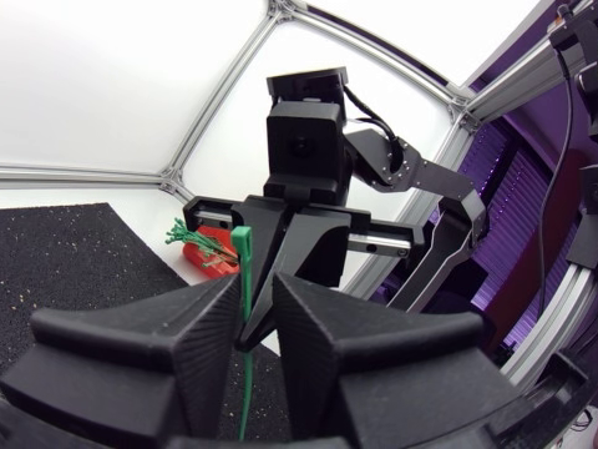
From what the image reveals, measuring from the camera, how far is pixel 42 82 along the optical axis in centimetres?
30.9

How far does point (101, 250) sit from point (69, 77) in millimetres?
354

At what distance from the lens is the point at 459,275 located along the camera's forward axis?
1.72 m

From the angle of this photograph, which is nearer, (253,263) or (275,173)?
(253,263)

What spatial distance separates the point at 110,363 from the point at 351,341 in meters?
0.04

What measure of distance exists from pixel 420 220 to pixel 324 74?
684 mm

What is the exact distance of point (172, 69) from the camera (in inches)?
23.97

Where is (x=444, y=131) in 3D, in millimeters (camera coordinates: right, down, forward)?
(464, -275, 768)

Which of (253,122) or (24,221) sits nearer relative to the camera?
(24,221)

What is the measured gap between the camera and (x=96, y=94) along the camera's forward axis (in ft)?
1.47

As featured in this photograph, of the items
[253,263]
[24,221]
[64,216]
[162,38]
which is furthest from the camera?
[162,38]

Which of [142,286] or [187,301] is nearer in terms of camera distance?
[187,301]

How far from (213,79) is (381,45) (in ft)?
1.83

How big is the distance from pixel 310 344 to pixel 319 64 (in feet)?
3.02

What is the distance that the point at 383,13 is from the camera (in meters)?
0.59

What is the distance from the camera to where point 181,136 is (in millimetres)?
841

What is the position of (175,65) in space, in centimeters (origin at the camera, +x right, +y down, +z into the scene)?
(-31.6, -41.9, 60.7)

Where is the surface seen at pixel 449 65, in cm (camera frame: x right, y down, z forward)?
(44.2, -42.6, 62.2)

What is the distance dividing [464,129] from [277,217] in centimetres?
81.0

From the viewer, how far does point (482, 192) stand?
2247mm

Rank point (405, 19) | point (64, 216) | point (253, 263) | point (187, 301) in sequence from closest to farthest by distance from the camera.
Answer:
point (187, 301) < point (253, 263) < point (64, 216) < point (405, 19)

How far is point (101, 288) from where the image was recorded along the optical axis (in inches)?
13.56

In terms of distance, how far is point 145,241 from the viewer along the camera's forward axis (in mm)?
552
